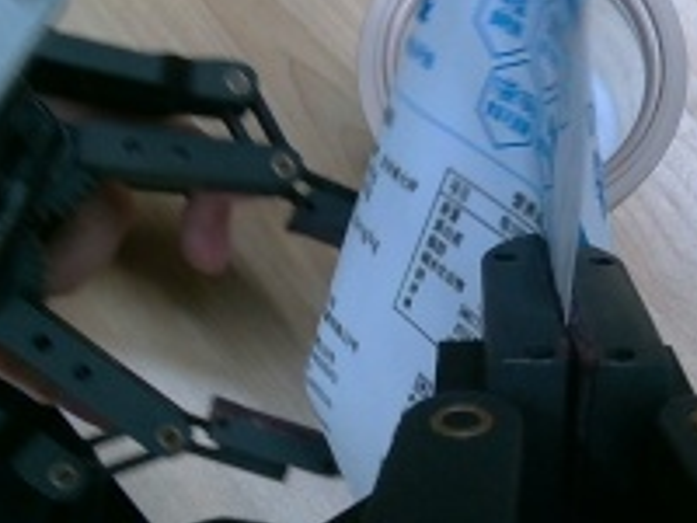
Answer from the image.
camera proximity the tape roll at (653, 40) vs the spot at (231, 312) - the tape roll at (653, 40)
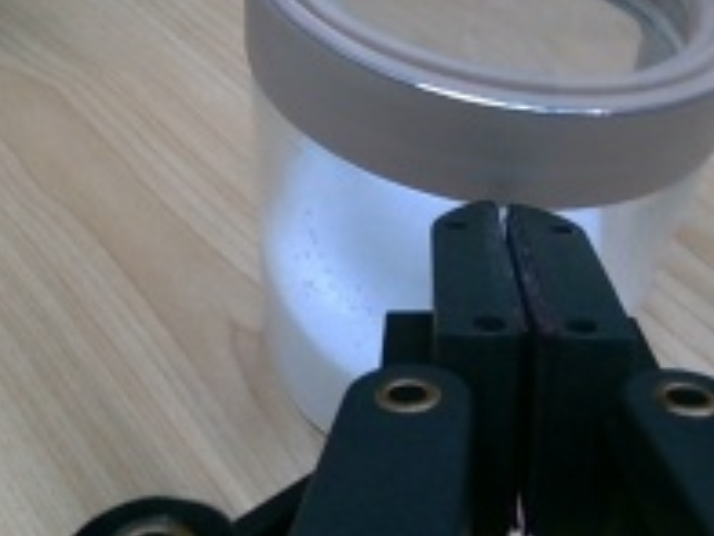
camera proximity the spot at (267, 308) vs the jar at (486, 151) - the jar at (486, 151)
